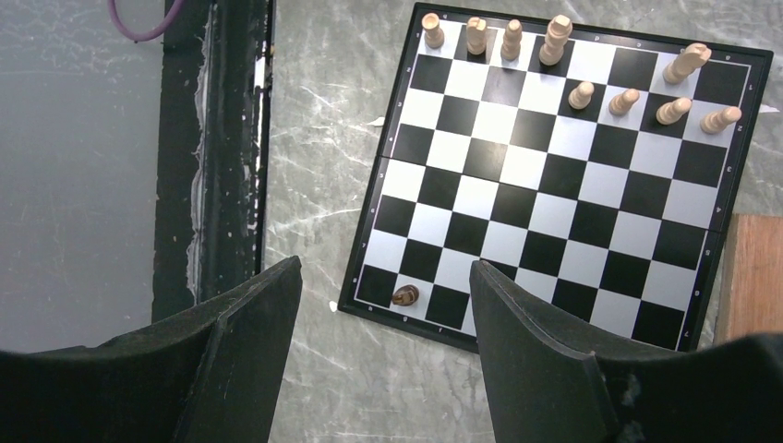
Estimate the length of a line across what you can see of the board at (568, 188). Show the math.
Physical size ≈ 27.9 cm
Edges: (380, 140), (725, 228)
Apparent size = √((725 − 380)² + (228 − 140)²) = 356 px
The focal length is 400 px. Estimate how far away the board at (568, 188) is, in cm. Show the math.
Depth = focal length × physical size / apparent size = 400 × 27.9 / 356 = 31.3 cm
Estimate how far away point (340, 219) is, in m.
0.377
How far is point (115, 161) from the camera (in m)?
0.428
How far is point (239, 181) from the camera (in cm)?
39.9
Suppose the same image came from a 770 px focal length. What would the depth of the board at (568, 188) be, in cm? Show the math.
Depth = focal length × physical size / apparent size = 770 × 27.9 / 356 = 60.3 cm
